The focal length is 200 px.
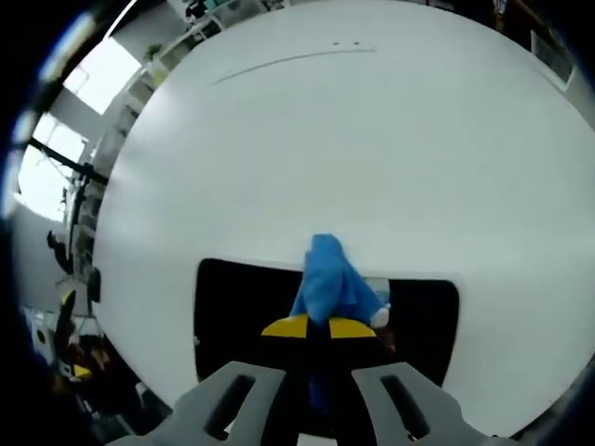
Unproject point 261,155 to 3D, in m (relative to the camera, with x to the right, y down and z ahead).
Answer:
(-0.048, -0.072, 0.186)

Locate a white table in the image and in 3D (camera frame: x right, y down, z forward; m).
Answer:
(307, 139), at (-0.001, -0.084, 0.176)

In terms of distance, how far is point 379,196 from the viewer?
0.479 ft

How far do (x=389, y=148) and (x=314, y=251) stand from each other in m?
0.113

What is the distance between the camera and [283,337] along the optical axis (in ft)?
0.265

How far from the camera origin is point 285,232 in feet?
0.521

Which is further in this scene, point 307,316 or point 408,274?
point 408,274

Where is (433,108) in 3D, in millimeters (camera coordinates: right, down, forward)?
(135, -129, 151)

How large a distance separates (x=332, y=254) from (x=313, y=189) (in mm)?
65

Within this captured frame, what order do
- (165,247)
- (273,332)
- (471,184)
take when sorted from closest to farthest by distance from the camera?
(273,332)
(471,184)
(165,247)

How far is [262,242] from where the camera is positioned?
0.162 meters

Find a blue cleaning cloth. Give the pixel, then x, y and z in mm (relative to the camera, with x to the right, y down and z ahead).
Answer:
(329, 280), at (11, 29, 104)

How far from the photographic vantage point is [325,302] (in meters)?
0.099

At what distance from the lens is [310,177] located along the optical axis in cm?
16.5

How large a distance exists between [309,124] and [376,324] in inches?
7.45

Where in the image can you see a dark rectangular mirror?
(238, 307)

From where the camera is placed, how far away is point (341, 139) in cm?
16.7

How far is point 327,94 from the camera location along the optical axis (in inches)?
7.38

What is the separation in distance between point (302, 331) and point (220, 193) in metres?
0.160

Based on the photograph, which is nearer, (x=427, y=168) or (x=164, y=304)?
(x=427, y=168)
